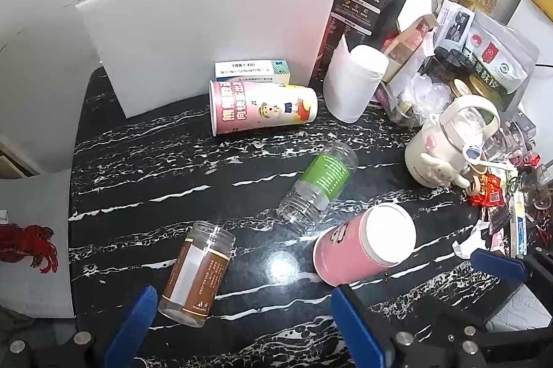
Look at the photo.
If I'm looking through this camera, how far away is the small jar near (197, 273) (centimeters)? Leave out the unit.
27.3

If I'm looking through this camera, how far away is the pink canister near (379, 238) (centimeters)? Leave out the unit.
20.9

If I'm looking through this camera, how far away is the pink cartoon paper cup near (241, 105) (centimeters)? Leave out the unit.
33.6

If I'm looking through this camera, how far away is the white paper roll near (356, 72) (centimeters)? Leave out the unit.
31.2

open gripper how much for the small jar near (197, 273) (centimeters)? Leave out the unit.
5.7

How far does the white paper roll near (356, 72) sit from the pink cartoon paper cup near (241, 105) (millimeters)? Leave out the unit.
183

